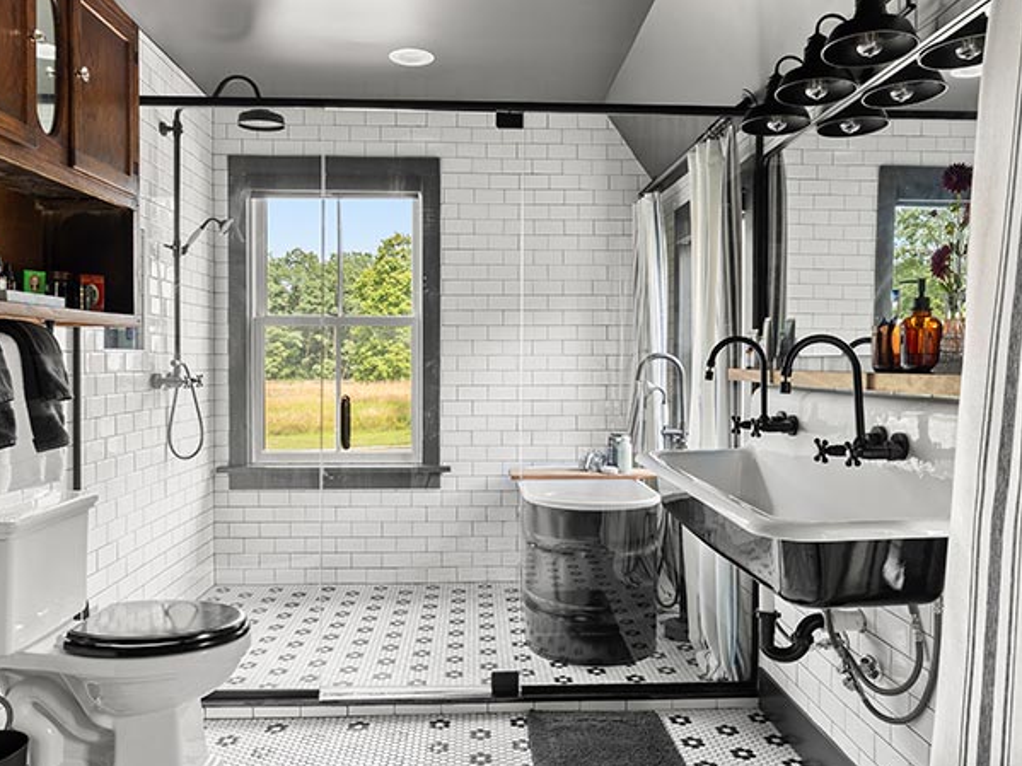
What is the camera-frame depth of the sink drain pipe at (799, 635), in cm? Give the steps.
Opposite edges: (757, 624), (825, 624)
True span across the view ≈ 16.4 cm
Span in pixels = 825 − 757 = 68 px
Focal length ≈ 910 px
Depth = focal length × true span ÷ span in pixels = 910 × 16.4 ÷ 68 = 219.5 cm
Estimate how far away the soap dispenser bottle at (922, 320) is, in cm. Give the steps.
Opposite edges: (925, 279), (916, 372)
True span across the view ≈ 21.6 cm
Span in pixels = √((925 − 916)² + (372 − 279)²) = 93 px
Depth = focal length × true span ÷ span in pixels = 910 × 21.6 ÷ 93 = 211.4 cm
